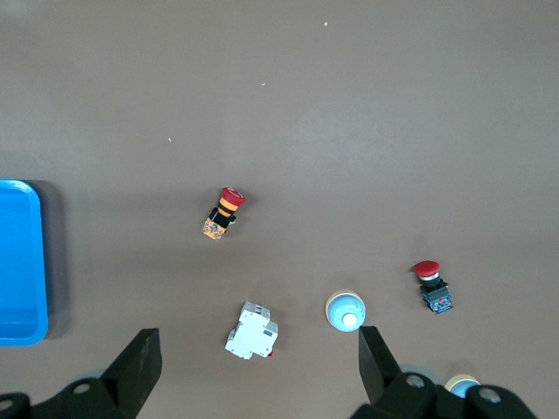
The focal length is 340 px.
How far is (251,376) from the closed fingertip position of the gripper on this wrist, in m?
0.470

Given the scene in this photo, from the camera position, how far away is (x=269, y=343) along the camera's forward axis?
1.738 feet

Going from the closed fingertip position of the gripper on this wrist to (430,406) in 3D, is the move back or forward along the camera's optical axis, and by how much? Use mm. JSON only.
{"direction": "back", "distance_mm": 69}

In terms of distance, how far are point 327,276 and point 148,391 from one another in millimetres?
435

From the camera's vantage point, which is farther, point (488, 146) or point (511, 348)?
point (511, 348)

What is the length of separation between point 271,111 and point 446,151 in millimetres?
280

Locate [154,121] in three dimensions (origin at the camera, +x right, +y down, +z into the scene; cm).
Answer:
(-19.6, -13.7, 51.9)

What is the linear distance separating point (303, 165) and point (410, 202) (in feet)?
0.592

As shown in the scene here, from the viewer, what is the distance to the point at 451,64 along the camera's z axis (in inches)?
20.02

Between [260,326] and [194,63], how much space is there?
0.415m

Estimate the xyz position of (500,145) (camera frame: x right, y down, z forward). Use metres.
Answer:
(0.343, -0.102, 0.524)

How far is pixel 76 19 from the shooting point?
1.639 feet

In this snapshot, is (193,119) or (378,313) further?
(378,313)

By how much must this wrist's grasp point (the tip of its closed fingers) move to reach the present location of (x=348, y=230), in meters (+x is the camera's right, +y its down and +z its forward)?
(0.119, -0.029, 0.377)

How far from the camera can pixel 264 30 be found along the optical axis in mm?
502

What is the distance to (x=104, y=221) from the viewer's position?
0.539 m

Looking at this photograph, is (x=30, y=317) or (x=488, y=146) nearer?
(x=488, y=146)

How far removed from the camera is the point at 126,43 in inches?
19.84

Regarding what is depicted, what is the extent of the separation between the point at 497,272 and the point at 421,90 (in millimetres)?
321

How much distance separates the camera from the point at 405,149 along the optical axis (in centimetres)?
52.5

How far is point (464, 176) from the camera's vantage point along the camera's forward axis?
530mm

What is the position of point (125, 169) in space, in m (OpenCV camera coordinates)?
(-0.245, -0.064, 0.528)

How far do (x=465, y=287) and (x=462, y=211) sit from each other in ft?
0.418

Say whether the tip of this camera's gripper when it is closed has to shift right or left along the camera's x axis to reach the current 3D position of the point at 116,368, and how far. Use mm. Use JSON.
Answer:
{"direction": "left", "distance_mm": 46}

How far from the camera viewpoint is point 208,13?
19.64 inches
